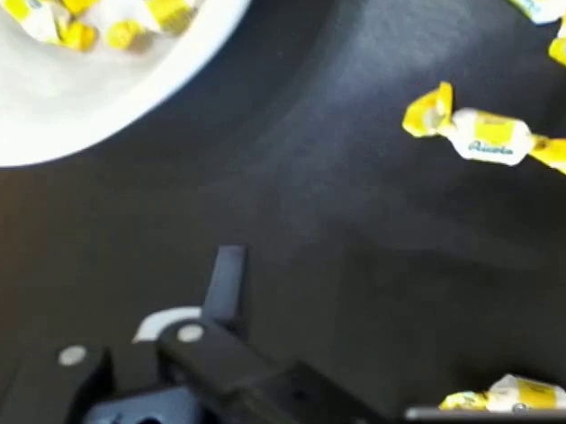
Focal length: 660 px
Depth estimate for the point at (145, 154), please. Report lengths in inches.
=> 10.2in
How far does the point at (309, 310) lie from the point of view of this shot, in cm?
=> 25.0cm
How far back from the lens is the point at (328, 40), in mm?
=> 231mm
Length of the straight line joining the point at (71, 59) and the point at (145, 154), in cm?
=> 4.4cm
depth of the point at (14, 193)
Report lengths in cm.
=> 27.9cm
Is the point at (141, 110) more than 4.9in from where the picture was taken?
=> yes
